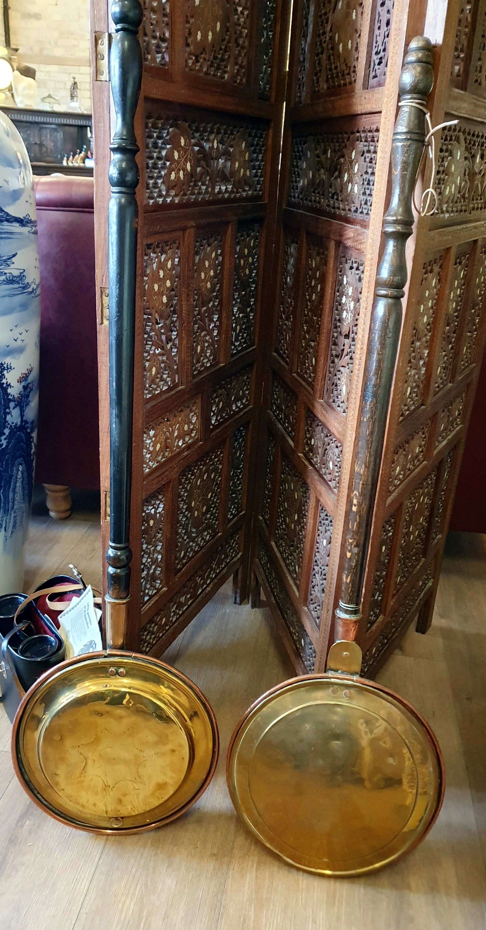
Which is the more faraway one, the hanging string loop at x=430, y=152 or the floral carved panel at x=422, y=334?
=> The floral carved panel
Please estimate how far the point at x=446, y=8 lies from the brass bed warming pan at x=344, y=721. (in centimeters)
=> 88.0 centimeters
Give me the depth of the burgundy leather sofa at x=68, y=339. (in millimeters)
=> 1844 millimeters
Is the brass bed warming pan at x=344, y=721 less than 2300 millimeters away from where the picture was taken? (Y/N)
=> Y
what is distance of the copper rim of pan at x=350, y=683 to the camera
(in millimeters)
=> 1143 millimeters
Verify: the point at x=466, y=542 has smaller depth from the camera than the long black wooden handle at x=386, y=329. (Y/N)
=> N
